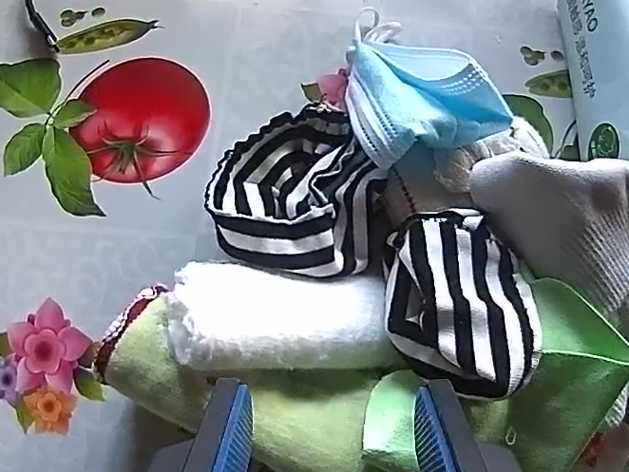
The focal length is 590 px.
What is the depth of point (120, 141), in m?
0.26
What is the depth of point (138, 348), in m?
0.18
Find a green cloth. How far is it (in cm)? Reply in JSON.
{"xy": [390, 423], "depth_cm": 17.6}
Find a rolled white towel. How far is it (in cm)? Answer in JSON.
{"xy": [276, 315], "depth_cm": 18.3}
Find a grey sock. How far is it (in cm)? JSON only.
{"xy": [580, 201], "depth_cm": 17.5}
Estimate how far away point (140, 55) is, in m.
0.27
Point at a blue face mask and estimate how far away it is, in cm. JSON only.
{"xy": [418, 97], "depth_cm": 20.7}
